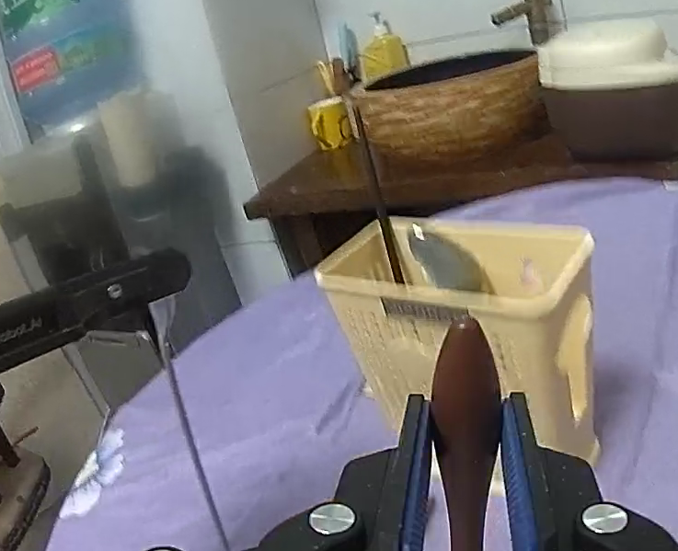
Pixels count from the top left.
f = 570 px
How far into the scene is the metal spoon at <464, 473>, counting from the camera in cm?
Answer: 11.8 cm
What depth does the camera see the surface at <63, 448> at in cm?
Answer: 120.0 cm
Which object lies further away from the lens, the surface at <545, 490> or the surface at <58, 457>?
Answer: the surface at <58, 457>
